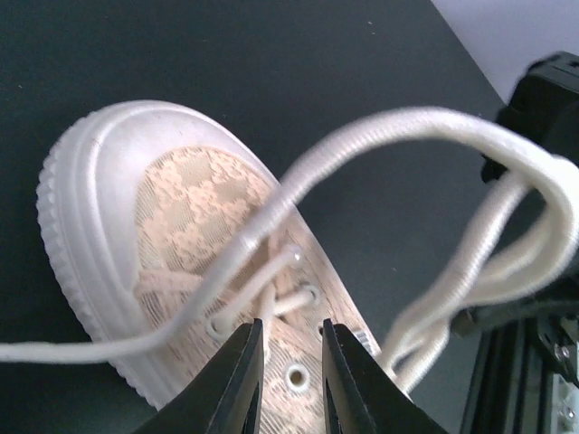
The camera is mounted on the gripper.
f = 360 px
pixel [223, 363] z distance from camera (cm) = 6.7
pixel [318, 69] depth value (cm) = 28.9
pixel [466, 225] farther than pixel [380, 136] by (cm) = 26.3
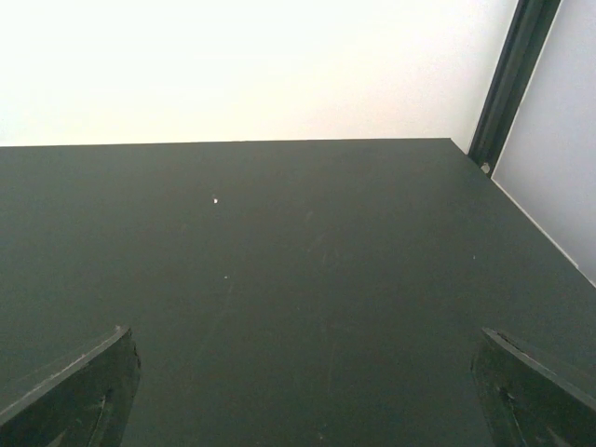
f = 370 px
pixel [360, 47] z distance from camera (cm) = 43.9
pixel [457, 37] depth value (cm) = 44.0
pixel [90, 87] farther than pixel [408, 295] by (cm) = 16.7
